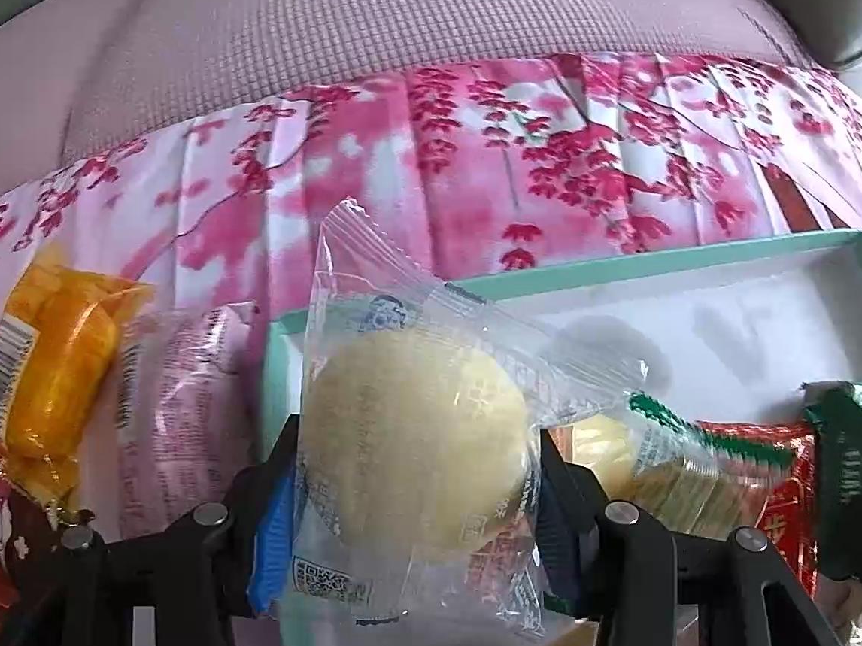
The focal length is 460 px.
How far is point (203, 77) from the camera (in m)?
0.27
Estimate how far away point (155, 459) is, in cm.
11.6
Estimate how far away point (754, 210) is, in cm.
19.1
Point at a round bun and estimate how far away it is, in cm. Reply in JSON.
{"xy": [414, 423], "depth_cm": 8.6}
